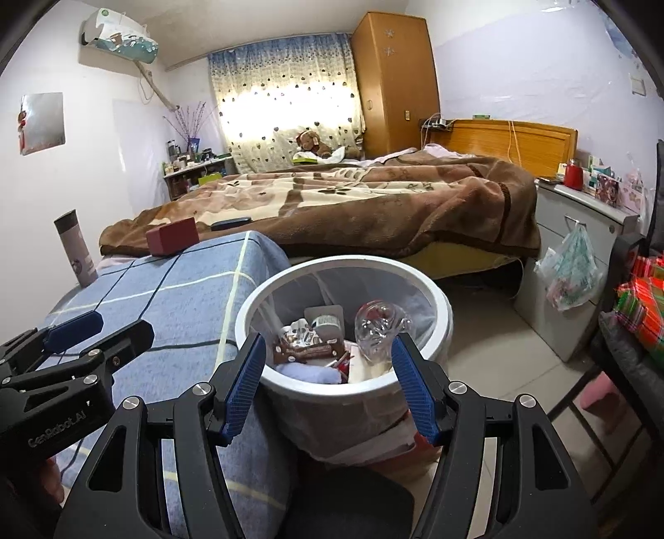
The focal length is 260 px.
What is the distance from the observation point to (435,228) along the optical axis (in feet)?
2.321

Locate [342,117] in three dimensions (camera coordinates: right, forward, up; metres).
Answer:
(0.182, 2.375, 1.687)

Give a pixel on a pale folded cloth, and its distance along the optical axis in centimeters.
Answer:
[306,375], 22.1 centimeters

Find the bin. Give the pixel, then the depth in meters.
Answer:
(248, 315), 0.292 meters

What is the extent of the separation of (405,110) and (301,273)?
2077 millimetres

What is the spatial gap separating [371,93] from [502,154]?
1422 millimetres

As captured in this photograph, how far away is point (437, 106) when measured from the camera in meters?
1.736

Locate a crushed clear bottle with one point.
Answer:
(380,324)

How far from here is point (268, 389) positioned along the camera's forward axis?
0.732 feet

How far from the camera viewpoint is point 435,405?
0.067 meters

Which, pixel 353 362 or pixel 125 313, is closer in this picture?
pixel 353 362

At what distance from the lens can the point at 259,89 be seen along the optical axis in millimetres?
2143

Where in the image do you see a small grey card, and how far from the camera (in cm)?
(323, 313), 39.2 cm

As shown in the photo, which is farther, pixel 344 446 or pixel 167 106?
pixel 167 106

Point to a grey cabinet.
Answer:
[544,316]

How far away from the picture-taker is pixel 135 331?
4.42 inches

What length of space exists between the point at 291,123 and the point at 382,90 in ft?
3.684

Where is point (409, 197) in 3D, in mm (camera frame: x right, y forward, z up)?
(271, 771, 251)

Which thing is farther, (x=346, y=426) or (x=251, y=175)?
(x=251, y=175)

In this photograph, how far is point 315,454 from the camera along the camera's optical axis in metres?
0.228

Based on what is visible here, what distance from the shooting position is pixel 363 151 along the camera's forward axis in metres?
2.554

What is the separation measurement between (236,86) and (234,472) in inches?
119.77
